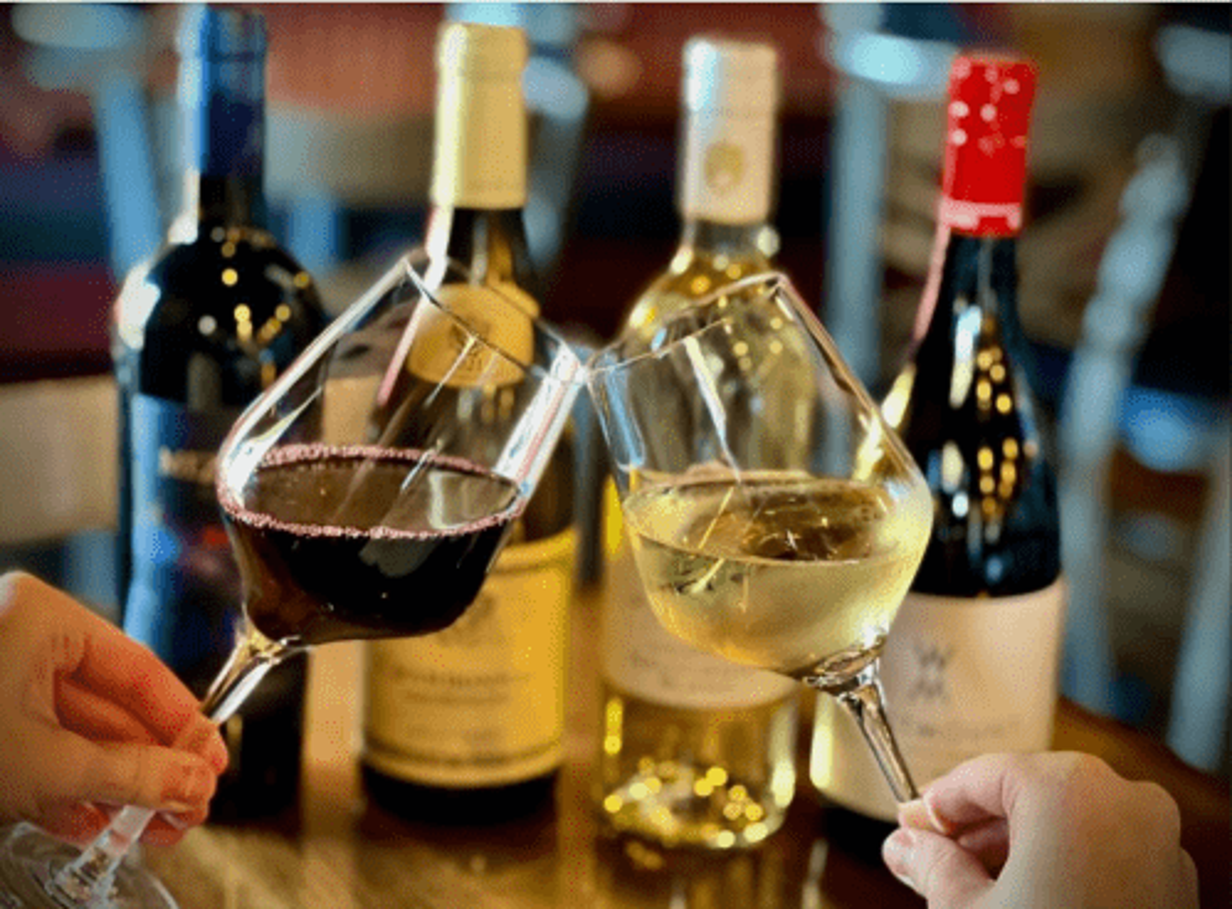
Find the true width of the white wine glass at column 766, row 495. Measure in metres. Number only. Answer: 0.095
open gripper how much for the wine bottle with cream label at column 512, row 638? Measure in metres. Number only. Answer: 0.075
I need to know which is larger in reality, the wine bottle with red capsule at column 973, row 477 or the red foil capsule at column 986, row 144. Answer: wine bottle with red capsule
